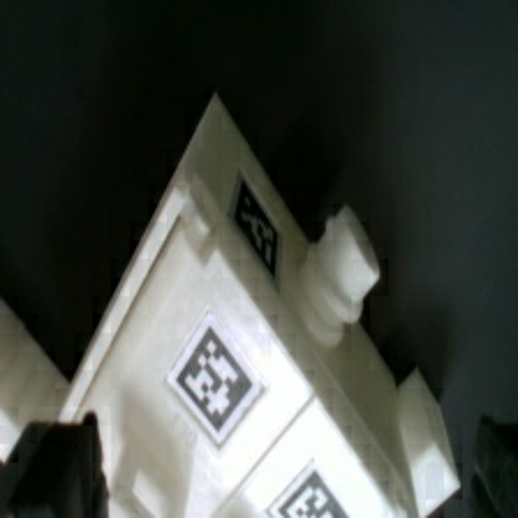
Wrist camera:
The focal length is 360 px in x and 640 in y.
- To pick up the square tag at [213, 382], how wide is it across?
- 25 mm.
- How far does the camera sit from the square tag at [213, 382]?
- 131 mm.
